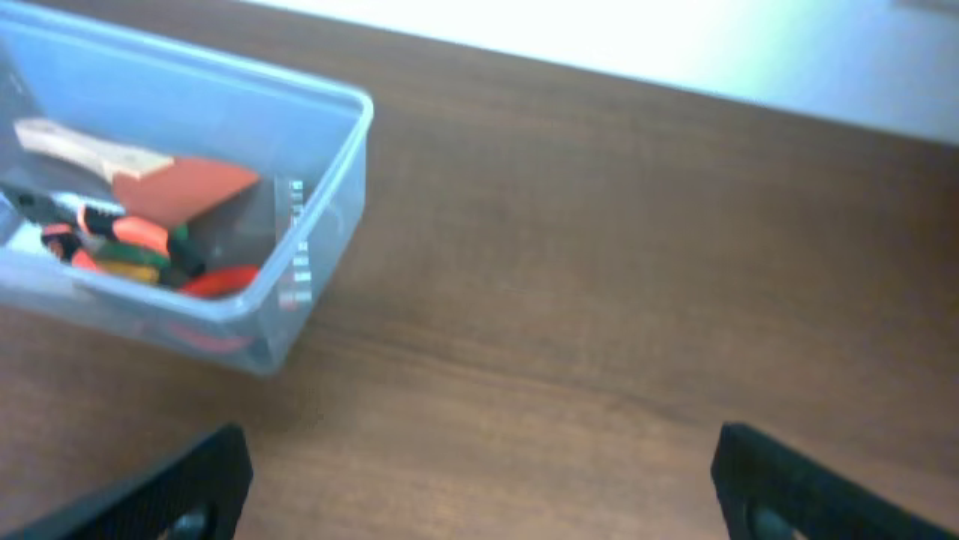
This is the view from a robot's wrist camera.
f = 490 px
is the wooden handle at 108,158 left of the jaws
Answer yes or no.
yes
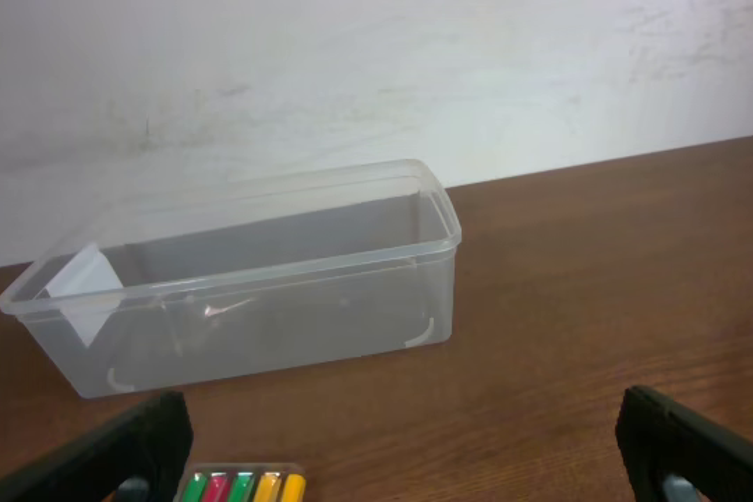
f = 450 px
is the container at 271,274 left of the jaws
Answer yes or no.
yes
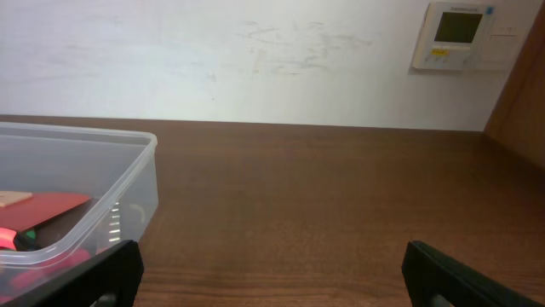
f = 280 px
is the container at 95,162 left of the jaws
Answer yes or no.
yes
